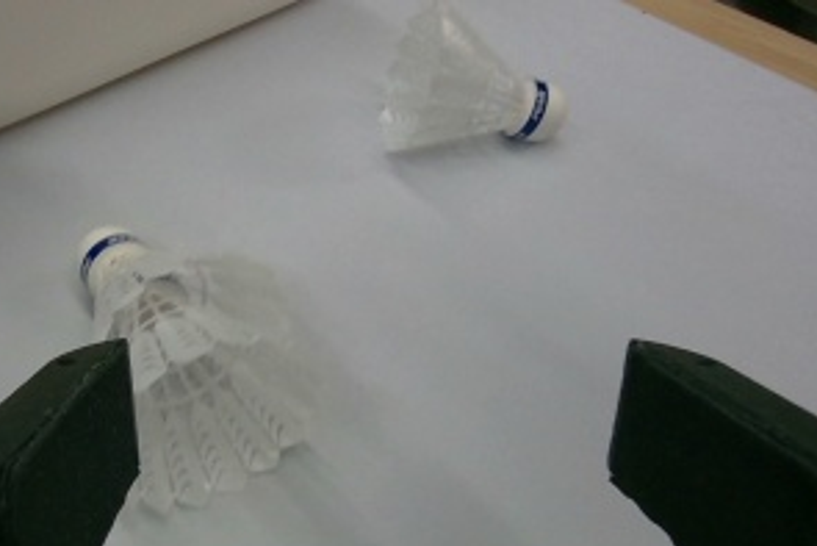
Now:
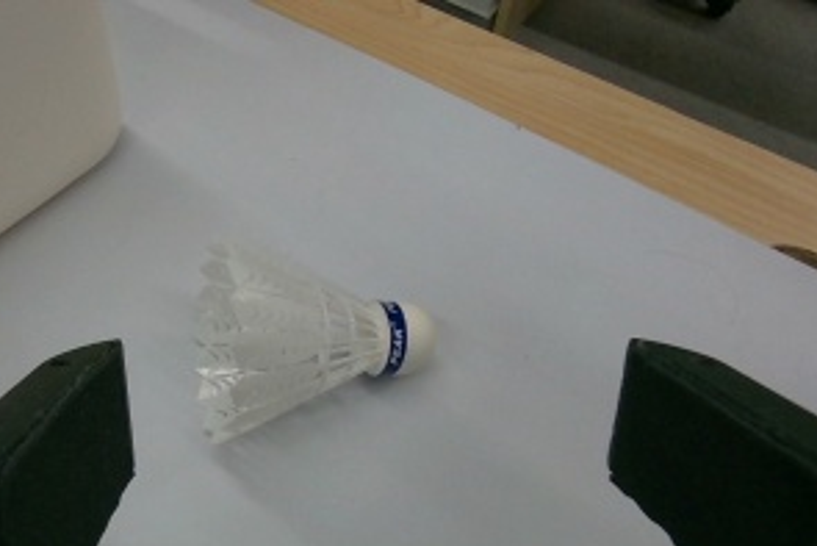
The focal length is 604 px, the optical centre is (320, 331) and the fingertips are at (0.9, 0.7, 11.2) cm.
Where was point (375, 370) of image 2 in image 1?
[518, 126]
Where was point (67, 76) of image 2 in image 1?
out of view
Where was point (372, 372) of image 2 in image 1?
[510, 131]
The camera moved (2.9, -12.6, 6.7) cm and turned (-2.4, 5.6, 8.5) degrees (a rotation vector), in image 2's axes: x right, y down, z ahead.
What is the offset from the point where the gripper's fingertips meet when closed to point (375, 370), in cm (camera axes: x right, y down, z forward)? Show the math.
In image 1: (518, 126)
Lens distortion: small
Without the rotation = (518, 126) rotated by (2.4, -5.6, -8.5) degrees = (424, 80)
Parallax in y = 80 - 370 = -290 px
Pixels from centre = 80 - 331 = -251 px
Depth = (focal length * move down - pixels from centre * move ahead) / parallax = (604 * (-12.6) - (-251) * 6.7) / (-290) = (-7610.4 - (-1681.7)) / (-290) = -5928.7 / (-290) = 20.4 cm
Right of the camera = (x - centre x) * depth / focal length = (375 - 320) * 20.4 / 604 = 1.9 cm
Down from the camera = (y - centre y) * depth / focal length = (370 - 331) * 20.4 / 604 = 1.3 cm
From the fingertips = (right, down, depth) - fingertips = (1.9, 1.3, 20.4) - (0.9, 0.7, 11.2) = (1.0, 0.6, 9.2) cm
Between the fingers? no
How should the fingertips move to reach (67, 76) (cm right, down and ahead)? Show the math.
In image 1: out of view, so can't triangulate
Estimated depth: about 22.0 cm
Right of the camera = (x - centre x) * depth / focal length = (67 - 320) * 22.0 / 604 = -9.2 cm
Down from the camera = (y - centre y) * depth / focal length = (76 - 331) * 22.0 / 604 = -9.3 cm
From the fingertips = (right, down, depth) - fingertips = (-9.2, -9.3, 22.0) - (0.9, 0.7, 11.2) = (-10.1, -10.0, 10.8) cm
Between the fingers? no
